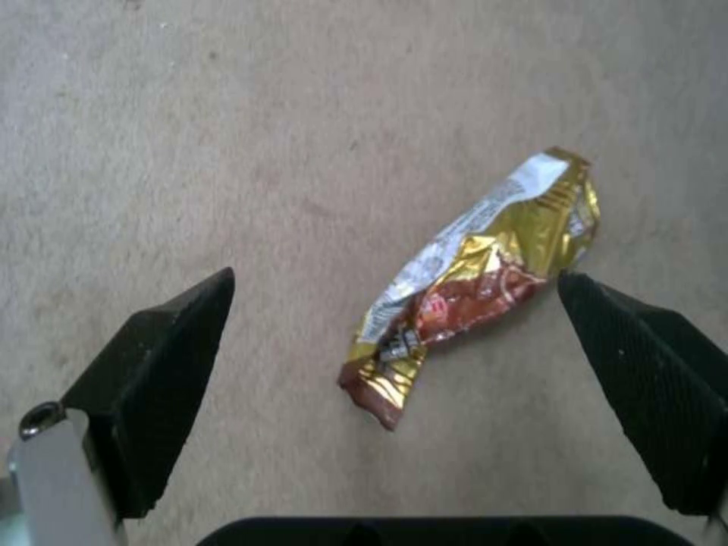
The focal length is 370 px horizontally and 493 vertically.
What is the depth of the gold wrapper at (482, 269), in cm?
24.2
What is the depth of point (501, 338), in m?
0.26
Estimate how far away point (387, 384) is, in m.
0.24
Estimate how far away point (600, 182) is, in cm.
30.6
